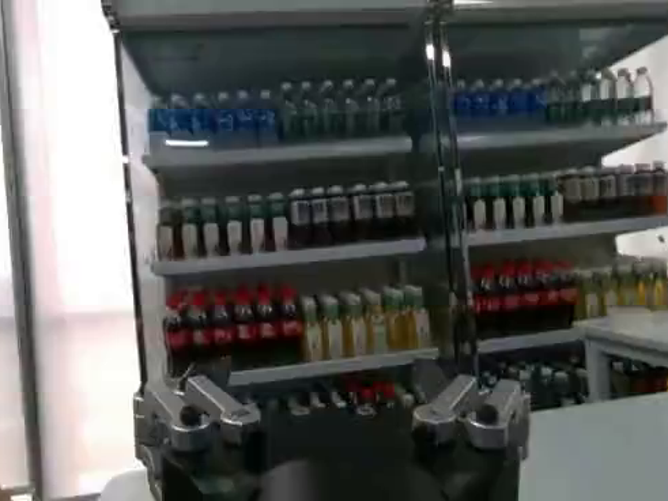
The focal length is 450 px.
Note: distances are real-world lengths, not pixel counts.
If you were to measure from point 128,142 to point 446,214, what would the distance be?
3.198ft

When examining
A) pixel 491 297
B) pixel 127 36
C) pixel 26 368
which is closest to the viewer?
pixel 127 36

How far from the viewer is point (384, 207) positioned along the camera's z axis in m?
1.550

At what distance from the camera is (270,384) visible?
159.8 centimetres

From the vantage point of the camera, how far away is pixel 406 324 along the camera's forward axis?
1.505 m

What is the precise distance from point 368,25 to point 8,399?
2073 millimetres

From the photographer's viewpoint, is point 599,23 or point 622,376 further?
point 599,23

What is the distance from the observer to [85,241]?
6.106 ft

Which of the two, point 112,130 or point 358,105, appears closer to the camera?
point 358,105

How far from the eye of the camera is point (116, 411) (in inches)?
73.04

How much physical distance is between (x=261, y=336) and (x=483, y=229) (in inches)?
33.64

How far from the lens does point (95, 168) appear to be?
1882mm

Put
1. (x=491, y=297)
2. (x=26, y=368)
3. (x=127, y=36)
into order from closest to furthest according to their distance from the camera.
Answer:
(x=127, y=36), (x=491, y=297), (x=26, y=368)

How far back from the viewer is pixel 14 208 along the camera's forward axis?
5.938 feet

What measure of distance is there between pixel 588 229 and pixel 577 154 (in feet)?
1.336

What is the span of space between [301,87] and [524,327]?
1.130m

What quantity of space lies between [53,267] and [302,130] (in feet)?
4.056

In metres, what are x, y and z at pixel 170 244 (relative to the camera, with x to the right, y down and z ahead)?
(-0.522, -0.019, 1.394)

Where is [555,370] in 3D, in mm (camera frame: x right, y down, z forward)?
(766, 419, 1613)

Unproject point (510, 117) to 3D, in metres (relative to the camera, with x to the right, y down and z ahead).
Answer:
(0.640, -0.483, 1.696)

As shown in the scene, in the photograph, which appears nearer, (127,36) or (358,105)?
(127,36)

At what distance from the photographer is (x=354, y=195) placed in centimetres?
153.8

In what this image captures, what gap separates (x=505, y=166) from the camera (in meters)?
1.863
